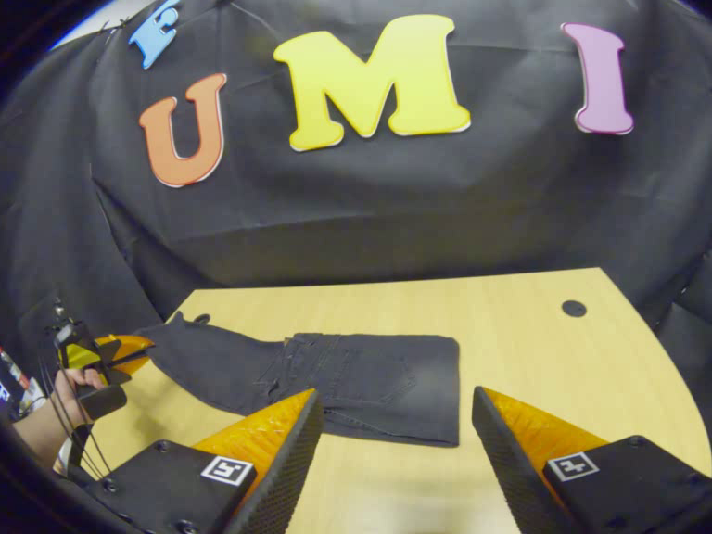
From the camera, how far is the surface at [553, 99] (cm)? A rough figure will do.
37 centimeters
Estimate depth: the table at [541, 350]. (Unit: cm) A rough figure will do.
40 centimeters
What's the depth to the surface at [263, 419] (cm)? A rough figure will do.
11 centimeters
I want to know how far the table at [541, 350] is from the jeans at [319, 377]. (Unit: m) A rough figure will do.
0.37 meters
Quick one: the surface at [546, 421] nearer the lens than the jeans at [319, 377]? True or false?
True
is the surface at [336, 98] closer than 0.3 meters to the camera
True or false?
False
